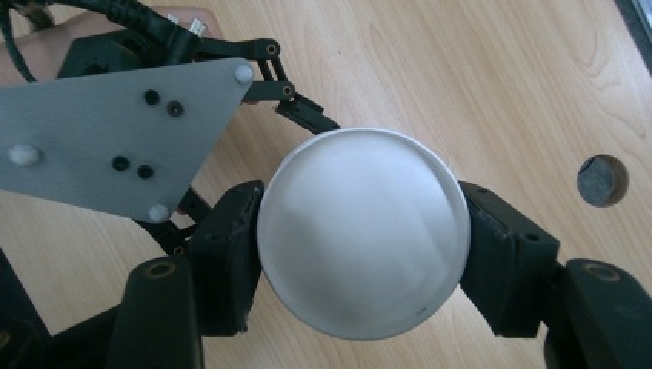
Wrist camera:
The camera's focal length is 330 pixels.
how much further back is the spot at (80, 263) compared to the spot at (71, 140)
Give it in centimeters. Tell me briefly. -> My estimate is 21.1 cm.
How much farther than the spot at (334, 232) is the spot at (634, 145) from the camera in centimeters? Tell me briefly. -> Approximately 21.8 cm.
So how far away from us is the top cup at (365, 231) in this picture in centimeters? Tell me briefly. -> That's 8.7 cm.
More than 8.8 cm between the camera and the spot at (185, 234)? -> yes
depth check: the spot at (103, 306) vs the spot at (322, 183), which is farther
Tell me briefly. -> The more distant is the spot at (103, 306).
